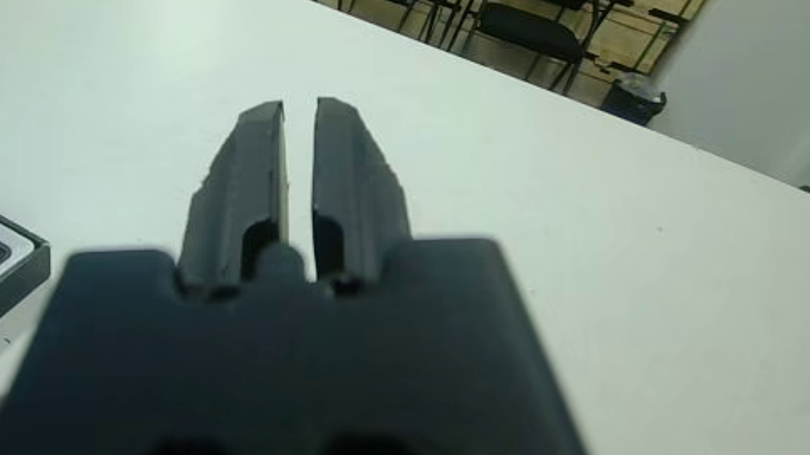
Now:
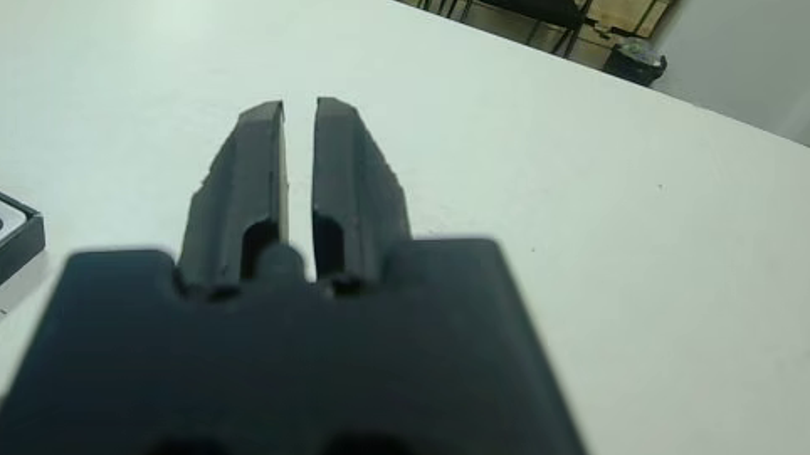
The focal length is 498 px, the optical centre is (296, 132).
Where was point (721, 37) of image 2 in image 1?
[720, 76]
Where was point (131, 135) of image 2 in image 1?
[138, 163]
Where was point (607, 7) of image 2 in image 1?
[607, 42]
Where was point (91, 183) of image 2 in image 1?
[97, 212]
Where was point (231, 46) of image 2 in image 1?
[237, 76]
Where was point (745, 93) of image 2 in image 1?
[743, 131]
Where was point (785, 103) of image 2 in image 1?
[784, 142]
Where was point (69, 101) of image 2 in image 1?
[78, 128]
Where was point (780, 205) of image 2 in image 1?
[776, 250]
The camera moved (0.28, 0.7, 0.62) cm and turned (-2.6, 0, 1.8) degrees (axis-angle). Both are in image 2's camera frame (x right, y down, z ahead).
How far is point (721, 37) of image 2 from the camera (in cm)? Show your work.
Match in image 1: (720, 76)
Lens distortion: small
Without the rotation = (720, 76) rotated by (2.6, 0, -1.8) degrees = (721, 40)
Parallax in y = 40 - 37 = 3 px, too small to triangulate
Estimated depth ≈ 207.1 cm
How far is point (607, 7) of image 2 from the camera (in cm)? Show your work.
Match in image 1: (607, 42)
Lens distortion: small
Without the rotation = (607, 42) rotated by (2.6, 0, -1.8) degrees = (607, 9)
Parallax in y = 9 - 7 = 2 px, too small to triangulate
Estimated depth ≈ 251.2 cm
